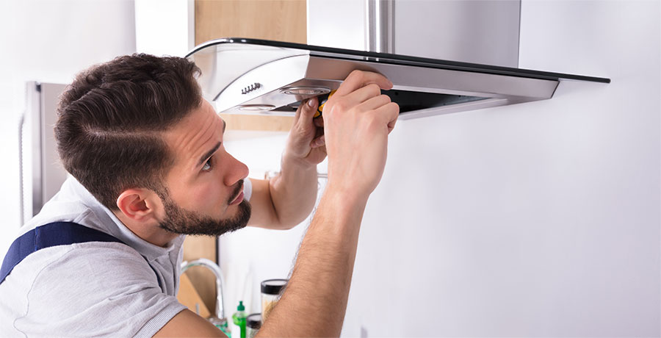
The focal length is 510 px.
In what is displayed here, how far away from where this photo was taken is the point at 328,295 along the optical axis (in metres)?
0.70

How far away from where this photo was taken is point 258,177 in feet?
5.76

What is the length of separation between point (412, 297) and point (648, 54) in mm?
755

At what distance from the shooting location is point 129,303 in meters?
0.74

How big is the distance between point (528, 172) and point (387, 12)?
0.42 meters

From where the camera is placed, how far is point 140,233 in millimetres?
996

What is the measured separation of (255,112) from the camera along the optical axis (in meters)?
1.05

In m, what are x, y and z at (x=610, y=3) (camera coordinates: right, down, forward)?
(0.46, -0.27, 0.84)

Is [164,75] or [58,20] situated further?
[58,20]

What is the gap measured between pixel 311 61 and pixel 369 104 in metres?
0.10

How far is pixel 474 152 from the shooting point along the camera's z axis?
1078 millimetres

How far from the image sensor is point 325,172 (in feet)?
5.06

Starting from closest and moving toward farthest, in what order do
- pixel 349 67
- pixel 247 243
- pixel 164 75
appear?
pixel 349 67
pixel 164 75
pixel 247 243

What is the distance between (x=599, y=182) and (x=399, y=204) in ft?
1.72

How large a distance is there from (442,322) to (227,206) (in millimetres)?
582

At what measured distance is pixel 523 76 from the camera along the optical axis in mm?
811

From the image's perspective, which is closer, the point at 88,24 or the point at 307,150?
the point at 307,150

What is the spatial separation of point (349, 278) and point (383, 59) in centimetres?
31

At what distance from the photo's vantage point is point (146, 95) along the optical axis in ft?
2.79

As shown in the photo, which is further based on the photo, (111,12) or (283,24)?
(111,12)

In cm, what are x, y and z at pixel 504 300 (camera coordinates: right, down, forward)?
(36, 27, 104)

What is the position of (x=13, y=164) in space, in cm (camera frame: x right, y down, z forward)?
(-130, -2, 210)

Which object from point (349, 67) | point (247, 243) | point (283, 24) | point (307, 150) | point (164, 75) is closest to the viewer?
point (349, 67)
